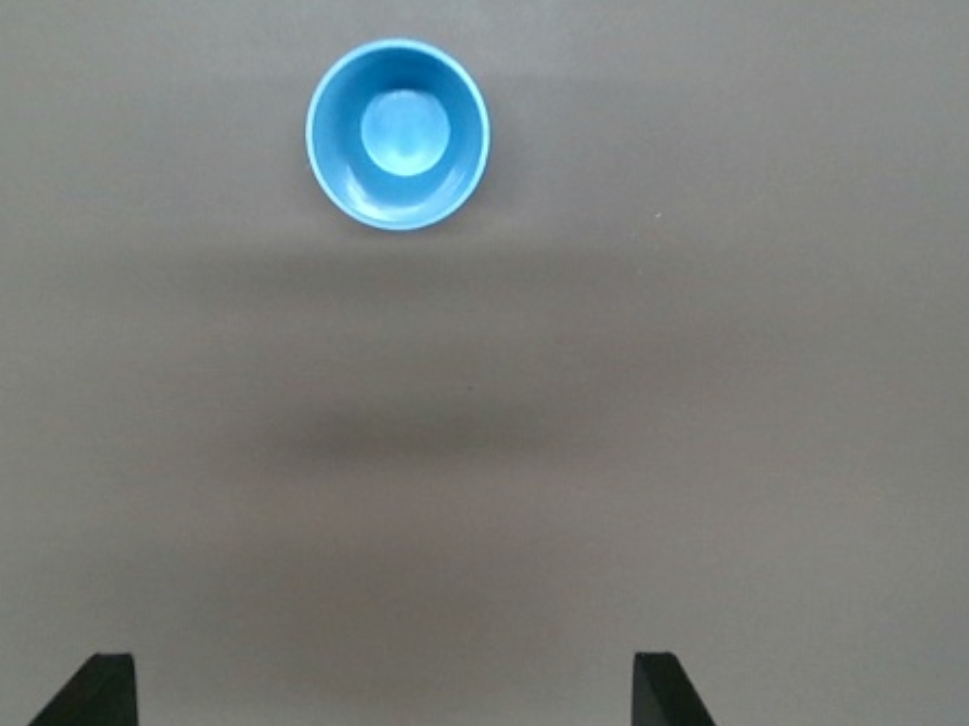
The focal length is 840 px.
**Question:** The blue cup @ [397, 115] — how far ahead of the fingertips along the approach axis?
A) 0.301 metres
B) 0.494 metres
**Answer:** A

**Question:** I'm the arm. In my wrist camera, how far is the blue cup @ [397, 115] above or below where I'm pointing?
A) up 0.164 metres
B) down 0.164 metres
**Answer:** A

